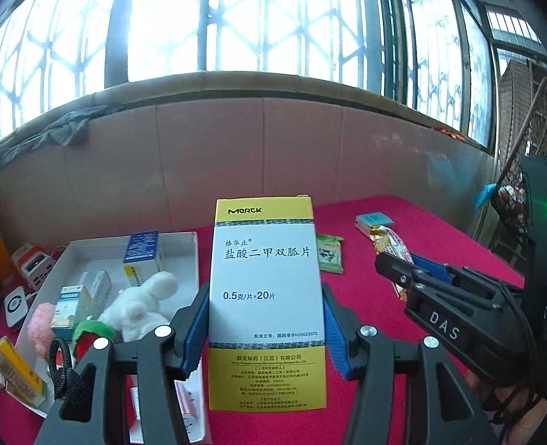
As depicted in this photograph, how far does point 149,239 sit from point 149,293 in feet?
0.365

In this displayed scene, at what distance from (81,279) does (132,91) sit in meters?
0.333

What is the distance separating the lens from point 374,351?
0.064m

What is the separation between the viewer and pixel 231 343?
89mm

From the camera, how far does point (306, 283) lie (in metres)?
0.104

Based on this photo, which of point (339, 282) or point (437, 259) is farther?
point (437, 259)

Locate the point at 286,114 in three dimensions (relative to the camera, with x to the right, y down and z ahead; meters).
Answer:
(0.027, -0.219, 0.412)

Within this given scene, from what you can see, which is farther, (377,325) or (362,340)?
(377,325)

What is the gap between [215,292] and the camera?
10.2 cm

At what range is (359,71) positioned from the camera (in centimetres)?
67.2

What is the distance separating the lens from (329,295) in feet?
0.334

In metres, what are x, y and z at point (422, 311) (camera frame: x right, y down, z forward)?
(0.081, 0.047, 0.094)

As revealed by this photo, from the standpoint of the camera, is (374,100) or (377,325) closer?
(377,325)

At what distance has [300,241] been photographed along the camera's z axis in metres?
0.115

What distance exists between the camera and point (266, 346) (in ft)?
0.292

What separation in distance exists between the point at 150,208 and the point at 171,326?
36.8 cm

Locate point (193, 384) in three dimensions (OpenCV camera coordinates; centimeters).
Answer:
(-7.8, 16.0, 16.6)

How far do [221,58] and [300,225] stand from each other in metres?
0.607

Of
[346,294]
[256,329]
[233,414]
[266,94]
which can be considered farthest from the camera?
[266,94]

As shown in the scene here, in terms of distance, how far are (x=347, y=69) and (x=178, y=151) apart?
689 mm

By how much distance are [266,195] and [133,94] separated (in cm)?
34.9

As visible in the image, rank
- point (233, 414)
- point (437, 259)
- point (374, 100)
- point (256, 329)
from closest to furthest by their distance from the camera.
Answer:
point (256, 329) < point (233, 414) < point (437, 259) < point (374, 100)

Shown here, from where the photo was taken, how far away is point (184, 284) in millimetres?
291
